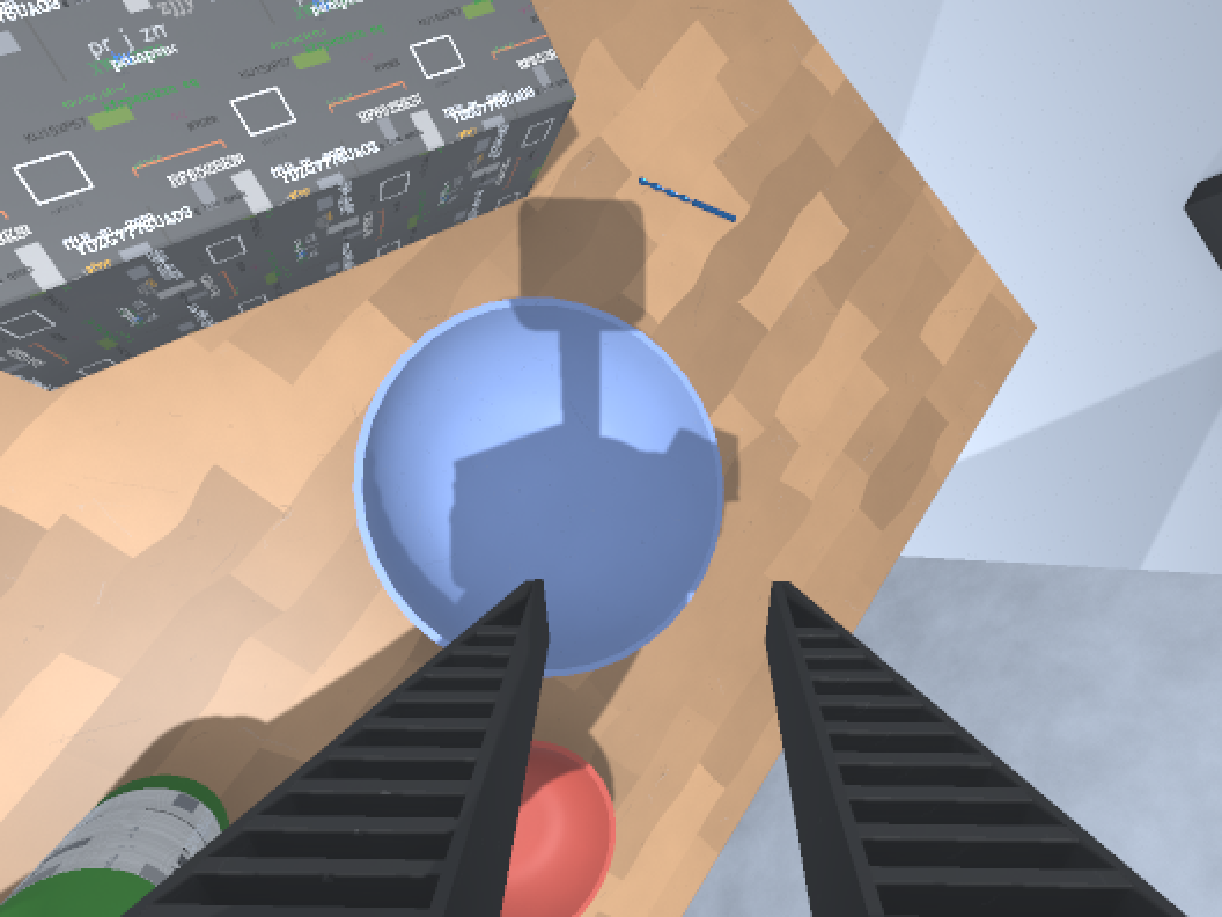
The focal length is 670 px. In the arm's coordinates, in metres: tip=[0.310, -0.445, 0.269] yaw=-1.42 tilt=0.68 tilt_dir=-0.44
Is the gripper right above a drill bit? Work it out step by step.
Drill bit: pixel (693, 202)
Going straight down, the gripper lands at: (493, 563)
Offset right in the image ≈ 0.104 m
Offset up in the image ≈ 0.187 m
Image right, in the arm's axes = (cos(yaw), sin(yaw)) = (cos(-1.42), sin(-1.42)) = (0.150, -0.989)
Image up, in the arm's axes = (-sin(yaw), cos(yaw)) = (0.989, 0.150)
Move = offset right * image right + offset up * image up = 0.104 * (0.150, -0.989) + 0.187 * (0.989, 0.150) = (0.201, -0.075) m
Target = tip + move = (0.310, -0.445) + (0.201, -0.075) = (0.511, -0.520) m
Length of the move = sqrt(0.201^2 + (-0.075)^2) = 0.215 m
Lined up (within 0.02 m)? 0.215 >= 0.02, so no
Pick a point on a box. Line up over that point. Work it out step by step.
Box: pixel (195, 153)
Going straight down, the gripper lands at: (493, 563)
Offset right in the image ≈ -0.102 m
Offset up in the image ≈ 0.128 m
Image right, in the arm's axes = (cos(yaw), sin(yaw)) = (cos(-1.42), sin(-1.42)) = (0.150, -0.989)
Image up, in the arm's axes = (-sin(yaw), cos(yaw)) = (0.989, 0.150)
Move = offset right * image right + offset up * image up = -0.102 * (0.150, -0.989) + 0.128 * (0.989, 0.150) = (0.111, 0.120) m
Target = tip + move = (0.310, -0.445) + (0.111, 0.120) = (0.421, -0.325) m
Length of the move = sqrt(0.111^2 + 0.120^2) = 0.163 m
Lined up before the move (within 0.02 m)? 0.163 >= 0.02, so no
